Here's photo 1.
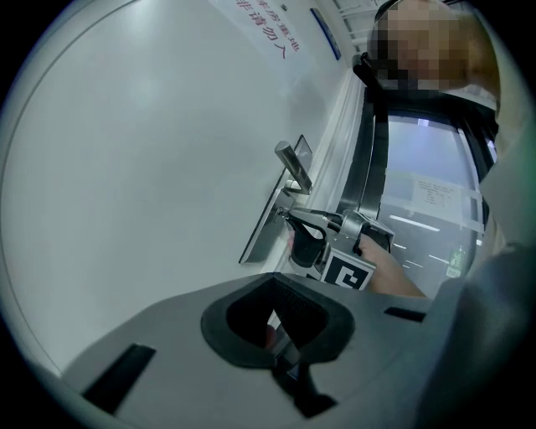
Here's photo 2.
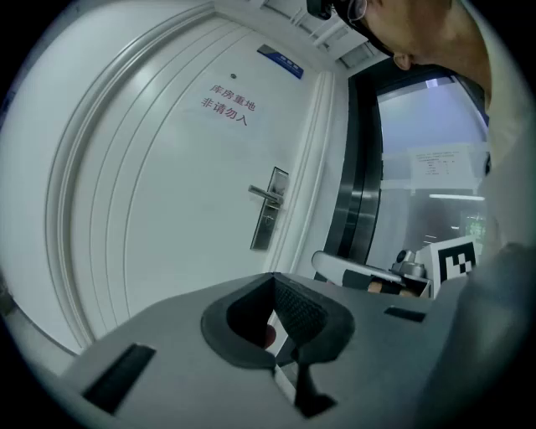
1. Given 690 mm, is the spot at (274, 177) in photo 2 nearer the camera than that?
Yes
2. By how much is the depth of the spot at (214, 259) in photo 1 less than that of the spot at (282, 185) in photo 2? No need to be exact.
330 mm
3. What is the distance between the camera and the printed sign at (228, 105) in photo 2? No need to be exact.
378 mm
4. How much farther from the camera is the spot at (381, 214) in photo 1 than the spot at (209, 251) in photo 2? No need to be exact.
100 mm
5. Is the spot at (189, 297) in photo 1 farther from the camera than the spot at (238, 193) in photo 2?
No
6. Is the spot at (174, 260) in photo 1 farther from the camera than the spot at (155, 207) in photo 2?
No
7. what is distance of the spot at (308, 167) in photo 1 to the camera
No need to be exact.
326 mm
